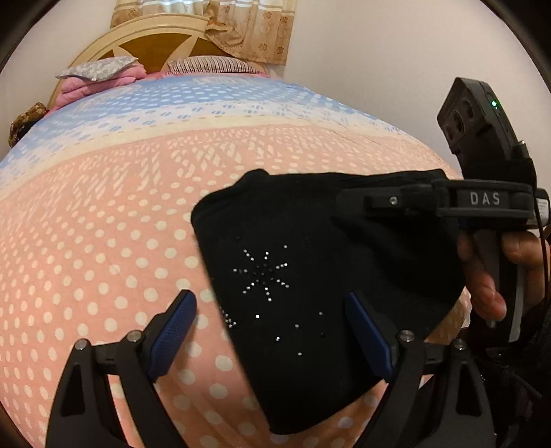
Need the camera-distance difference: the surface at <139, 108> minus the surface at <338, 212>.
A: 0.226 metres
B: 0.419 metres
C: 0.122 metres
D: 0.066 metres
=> A
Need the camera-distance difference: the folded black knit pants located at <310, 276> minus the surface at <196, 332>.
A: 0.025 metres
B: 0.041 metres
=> A
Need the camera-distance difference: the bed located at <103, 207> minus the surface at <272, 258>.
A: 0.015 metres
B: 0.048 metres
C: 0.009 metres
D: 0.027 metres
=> D
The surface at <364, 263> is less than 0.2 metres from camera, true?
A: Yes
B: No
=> A
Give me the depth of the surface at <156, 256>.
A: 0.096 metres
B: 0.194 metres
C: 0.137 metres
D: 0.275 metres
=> C
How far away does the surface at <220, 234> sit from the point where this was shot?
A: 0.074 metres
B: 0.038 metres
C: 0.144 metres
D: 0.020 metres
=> C
